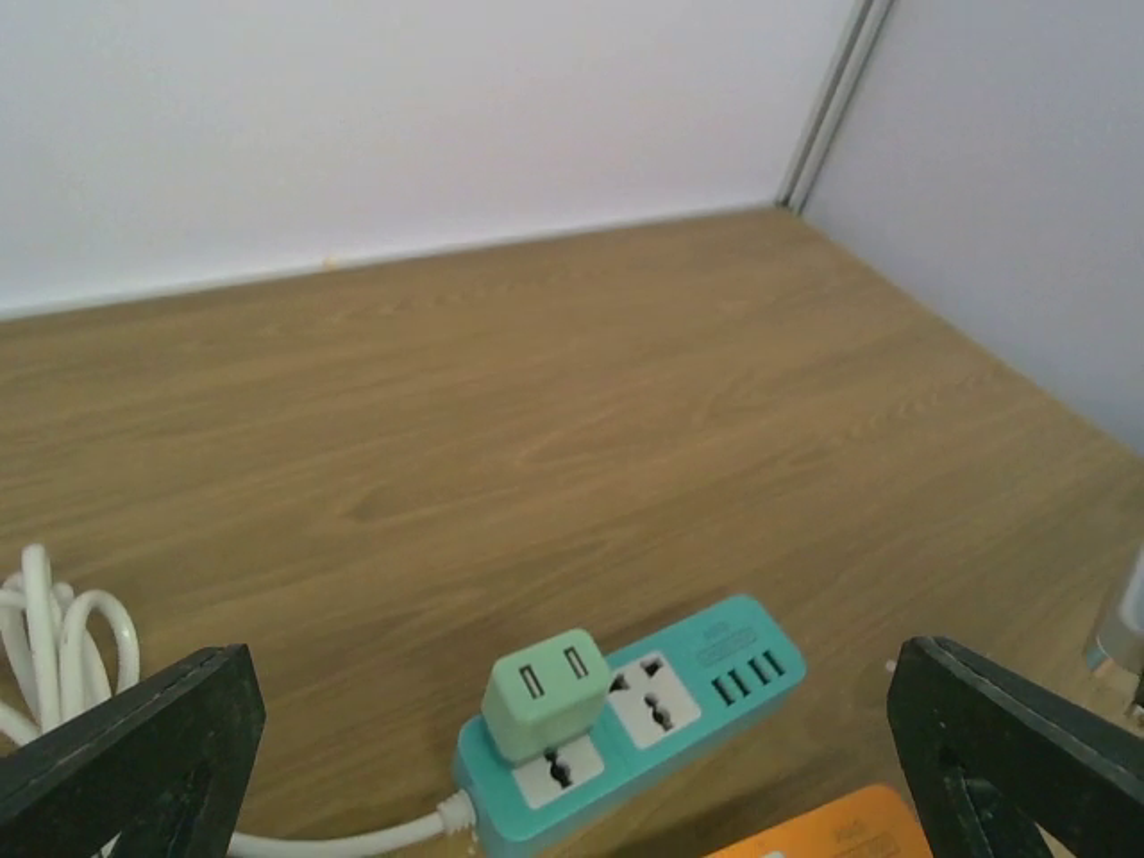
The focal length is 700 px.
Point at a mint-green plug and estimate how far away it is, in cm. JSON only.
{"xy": [546, 694], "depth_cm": 24.2}
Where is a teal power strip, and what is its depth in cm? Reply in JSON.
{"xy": [644, 715], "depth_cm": 28.9}
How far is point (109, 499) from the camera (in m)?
0.350
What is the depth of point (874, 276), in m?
0.687
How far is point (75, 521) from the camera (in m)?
0.338
